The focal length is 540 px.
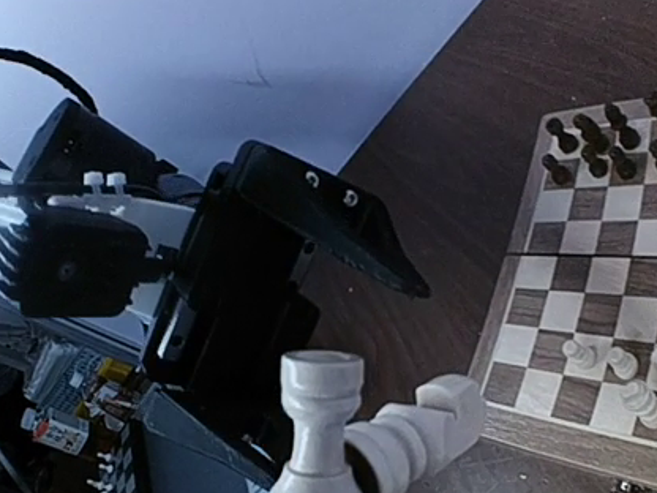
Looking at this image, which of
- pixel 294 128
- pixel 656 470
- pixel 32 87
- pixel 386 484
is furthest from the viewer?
pixel 294 128

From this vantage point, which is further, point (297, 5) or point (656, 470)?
point (297, 5)

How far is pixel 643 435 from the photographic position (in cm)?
26.7

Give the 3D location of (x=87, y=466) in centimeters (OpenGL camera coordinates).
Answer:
(-127.5, -115.5, -246.9)

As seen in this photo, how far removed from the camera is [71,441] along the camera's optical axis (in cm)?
86.4

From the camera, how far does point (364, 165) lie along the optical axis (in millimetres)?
708

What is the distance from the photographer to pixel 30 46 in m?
0.597

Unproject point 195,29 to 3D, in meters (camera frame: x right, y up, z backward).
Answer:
(-0.173, 0.289, -0.656)

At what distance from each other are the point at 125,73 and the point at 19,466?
3445 mm

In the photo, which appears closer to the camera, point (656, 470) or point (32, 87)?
point (656, 470)

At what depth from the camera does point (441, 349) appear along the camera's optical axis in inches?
18.07

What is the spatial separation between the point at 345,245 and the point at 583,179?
0.983 ft

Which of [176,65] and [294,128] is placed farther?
[294,128]

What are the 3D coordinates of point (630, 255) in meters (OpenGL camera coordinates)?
(0.208, -0.003, -0.330)

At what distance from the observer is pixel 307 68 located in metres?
0.725

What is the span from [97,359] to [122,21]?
62.6 cm

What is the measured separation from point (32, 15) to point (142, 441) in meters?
0.686

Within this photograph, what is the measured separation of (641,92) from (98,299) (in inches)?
17.85

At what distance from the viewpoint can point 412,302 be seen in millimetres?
517

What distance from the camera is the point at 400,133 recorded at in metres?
0.677

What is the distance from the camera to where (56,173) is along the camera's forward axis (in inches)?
9.04

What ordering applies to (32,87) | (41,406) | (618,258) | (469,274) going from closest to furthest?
(618,258), (469,274), (32,87), (41,406)

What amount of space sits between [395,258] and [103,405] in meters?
0.896
